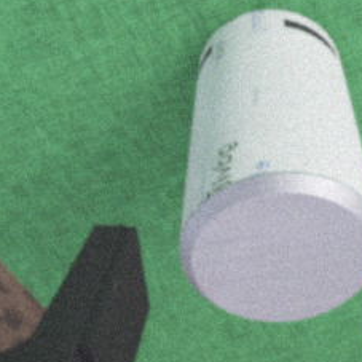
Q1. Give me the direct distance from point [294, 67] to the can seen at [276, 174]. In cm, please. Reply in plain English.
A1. distance from point [294, 67] to the can seen at [276, 174] is roughly 6.4 cm

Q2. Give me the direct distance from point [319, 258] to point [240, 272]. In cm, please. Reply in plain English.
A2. distance from point [319, 258] to point [240, 272] is roughly 2.6 cm

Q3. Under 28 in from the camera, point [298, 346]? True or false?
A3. True.

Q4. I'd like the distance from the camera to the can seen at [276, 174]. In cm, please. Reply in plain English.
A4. Looking through the camera, the can seen at [276, 174] is about 19.0 cm away.

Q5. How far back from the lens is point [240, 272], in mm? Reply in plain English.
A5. Point [240, 272] sits 212 mm from the camera.

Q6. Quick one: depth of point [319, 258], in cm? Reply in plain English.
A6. Along the camera's viewing axis, point [319, 258] is 20.6 cm out.

